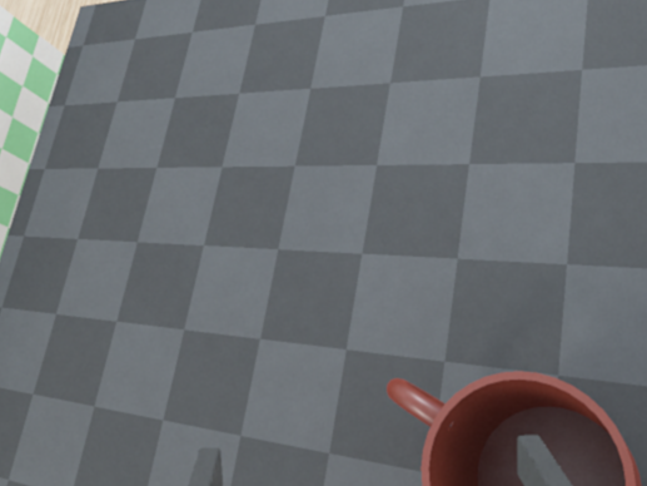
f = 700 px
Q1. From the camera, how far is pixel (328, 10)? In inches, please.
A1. ~19.4 in

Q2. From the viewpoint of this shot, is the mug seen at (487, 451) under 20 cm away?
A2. no

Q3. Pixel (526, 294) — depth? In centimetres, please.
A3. ~37.4 cm

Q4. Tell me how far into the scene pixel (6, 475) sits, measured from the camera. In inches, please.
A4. ~18.8 in

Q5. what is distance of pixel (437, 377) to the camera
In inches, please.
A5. ~14.9 in

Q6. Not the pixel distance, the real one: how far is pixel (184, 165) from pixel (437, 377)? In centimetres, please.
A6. ~23.8 cm

